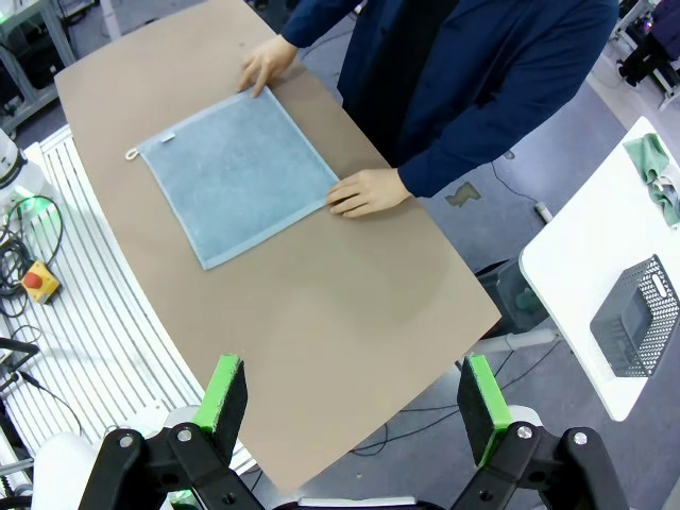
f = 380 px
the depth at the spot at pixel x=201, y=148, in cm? 78.7 cm.
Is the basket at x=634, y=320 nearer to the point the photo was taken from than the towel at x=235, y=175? No
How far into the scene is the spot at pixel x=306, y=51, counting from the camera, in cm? The depth is 204.3 cm.
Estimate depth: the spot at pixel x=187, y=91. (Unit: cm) 82.1 cm.
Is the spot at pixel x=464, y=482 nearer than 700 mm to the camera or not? No
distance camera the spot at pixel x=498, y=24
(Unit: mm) Estimated at 516 mm.
